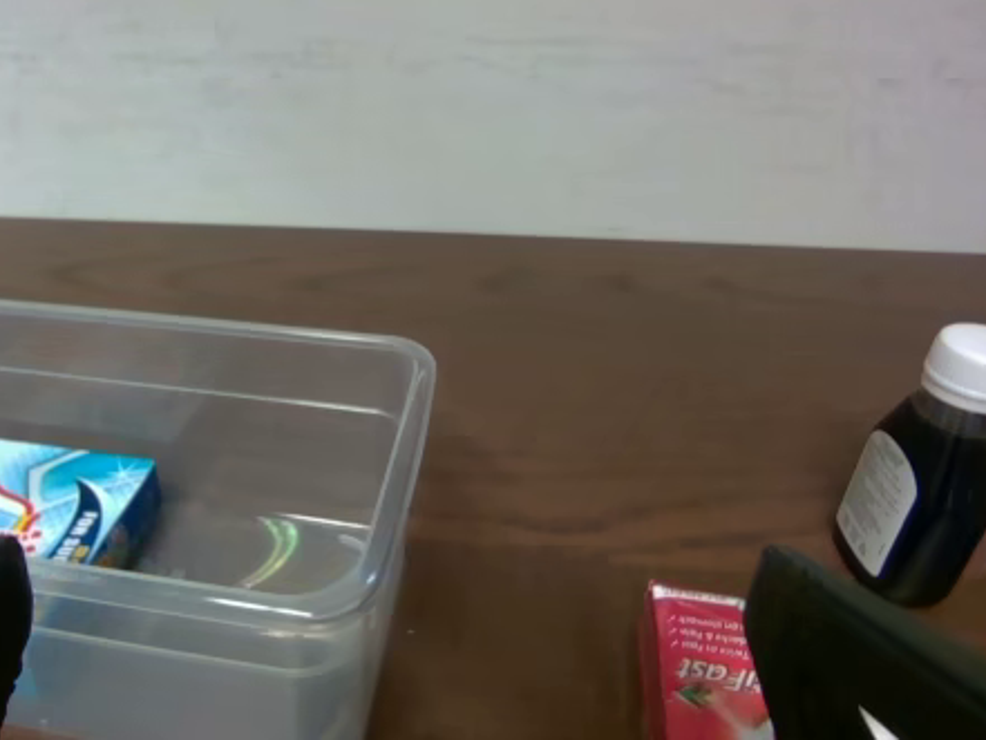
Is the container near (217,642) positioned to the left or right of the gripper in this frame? left
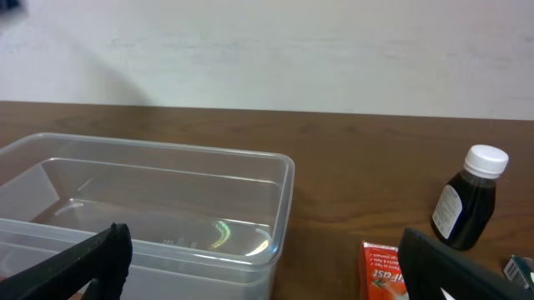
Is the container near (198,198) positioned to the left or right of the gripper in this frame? left
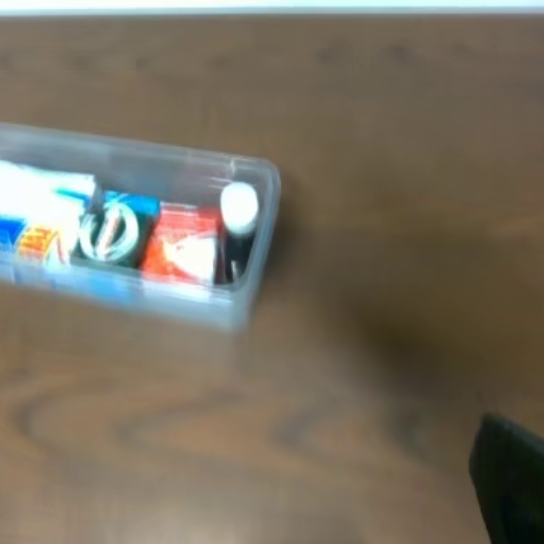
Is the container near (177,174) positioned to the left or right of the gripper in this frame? left
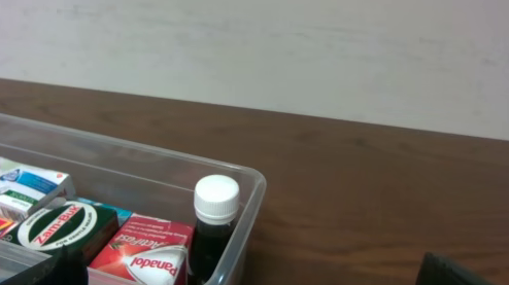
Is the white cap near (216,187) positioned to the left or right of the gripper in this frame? left
